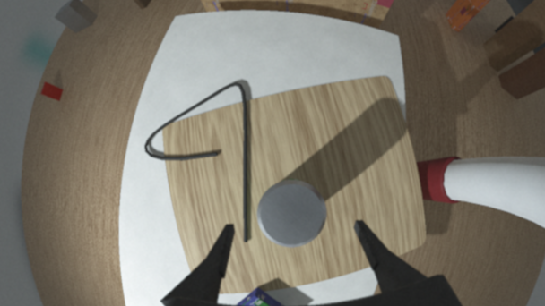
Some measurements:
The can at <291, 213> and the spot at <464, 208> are 153.6cm apart.
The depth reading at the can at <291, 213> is 17.4cm.
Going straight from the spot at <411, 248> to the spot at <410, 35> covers 155.4cm.
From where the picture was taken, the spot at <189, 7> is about 124.9cm away.
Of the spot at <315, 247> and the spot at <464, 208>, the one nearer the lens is the spot at <315, 247>.
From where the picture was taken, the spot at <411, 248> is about 26.3cm away.
